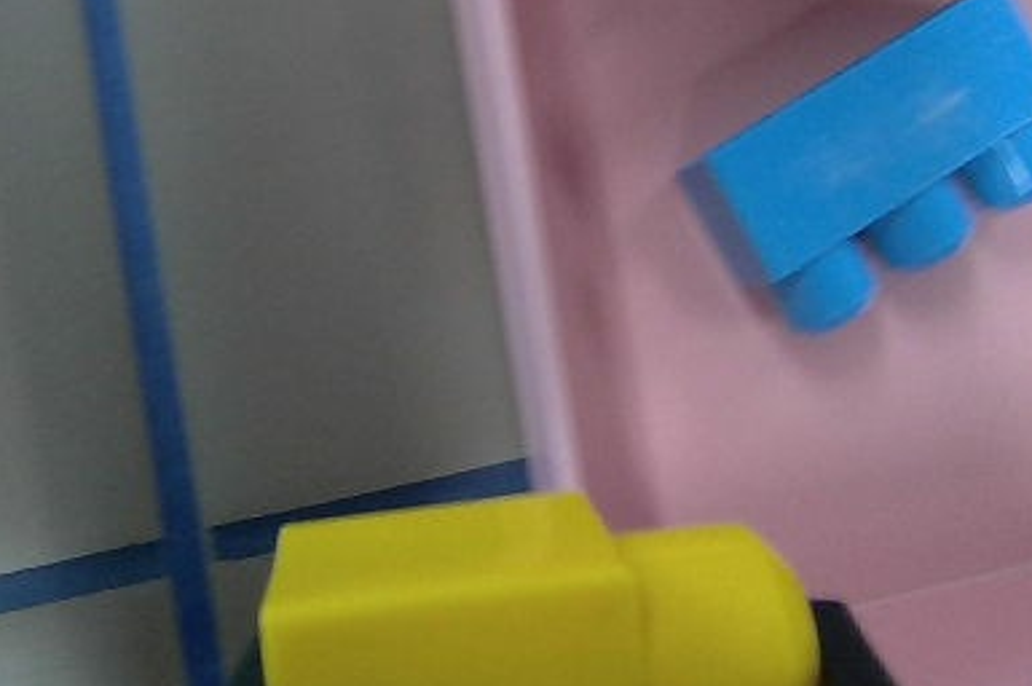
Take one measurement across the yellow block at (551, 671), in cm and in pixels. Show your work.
True size ~ 5.8 cm
Opposite edges: (266, 671), (816, 671)
Size in the image = 816 - 266 = 550 px
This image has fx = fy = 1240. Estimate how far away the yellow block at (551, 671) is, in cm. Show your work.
Distance = focal length * true size / size in the image = 1240 * 5.8 / 550 = 13.1 cm
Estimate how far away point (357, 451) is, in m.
0.344
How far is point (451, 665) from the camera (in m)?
0.123
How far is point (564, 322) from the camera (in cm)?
32.7
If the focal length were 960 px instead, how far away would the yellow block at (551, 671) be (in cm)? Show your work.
Distance = focal length * true size / size in the image = 960 * 5.8 / 550 = 10.1 cm
